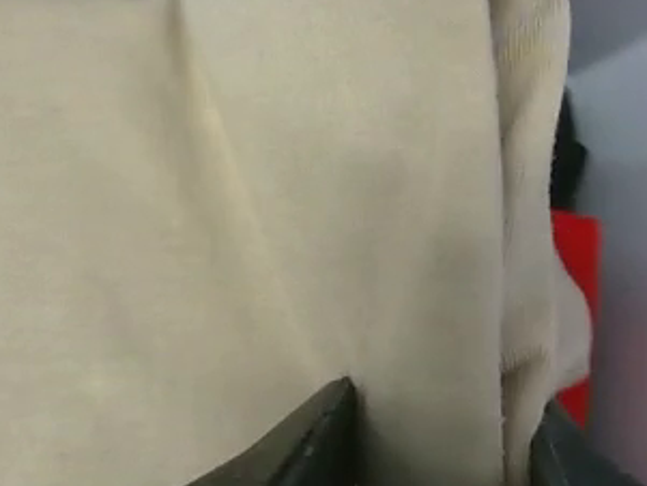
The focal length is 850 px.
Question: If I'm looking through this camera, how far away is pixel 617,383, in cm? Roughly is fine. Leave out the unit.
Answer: 28

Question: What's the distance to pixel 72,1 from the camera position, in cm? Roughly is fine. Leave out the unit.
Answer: 19

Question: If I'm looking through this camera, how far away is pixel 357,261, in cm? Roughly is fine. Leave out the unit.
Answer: 14

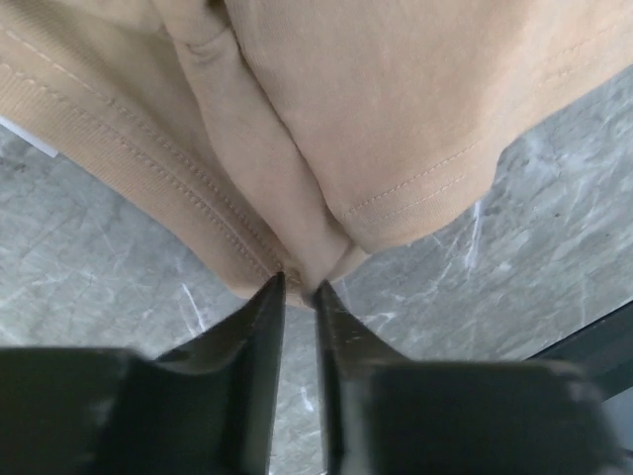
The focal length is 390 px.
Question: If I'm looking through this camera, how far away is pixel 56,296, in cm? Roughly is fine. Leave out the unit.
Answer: 14

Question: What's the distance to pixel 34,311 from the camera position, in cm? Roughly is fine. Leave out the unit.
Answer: 14

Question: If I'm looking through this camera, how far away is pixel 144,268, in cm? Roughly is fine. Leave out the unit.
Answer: 15

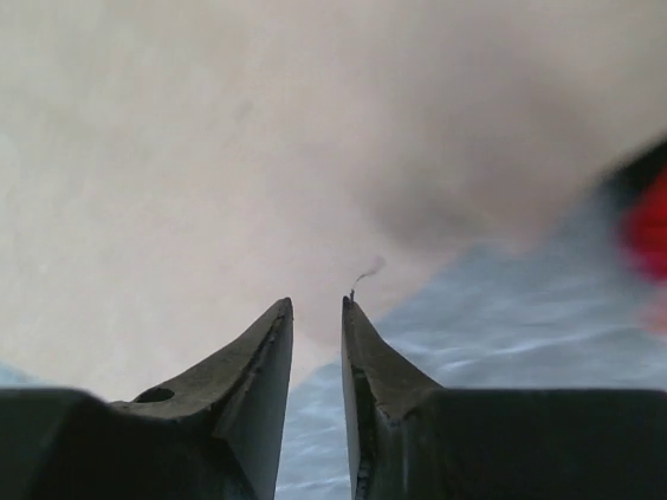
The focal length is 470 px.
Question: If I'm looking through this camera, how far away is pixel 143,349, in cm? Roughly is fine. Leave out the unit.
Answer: 25

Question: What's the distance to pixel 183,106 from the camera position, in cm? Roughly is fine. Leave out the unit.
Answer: 17

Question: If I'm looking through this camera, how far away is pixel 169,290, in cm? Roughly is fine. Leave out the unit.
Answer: 22

